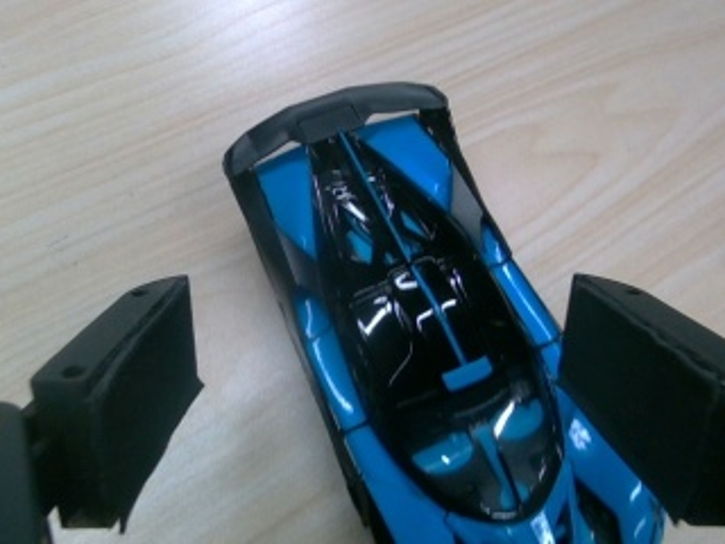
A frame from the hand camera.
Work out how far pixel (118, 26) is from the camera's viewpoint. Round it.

roughly 20 cm

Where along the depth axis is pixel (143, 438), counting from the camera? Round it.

roughly 7 cm

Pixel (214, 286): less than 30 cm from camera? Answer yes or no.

yes

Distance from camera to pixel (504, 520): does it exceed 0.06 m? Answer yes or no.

yes

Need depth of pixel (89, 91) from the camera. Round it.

roughly 18 cm

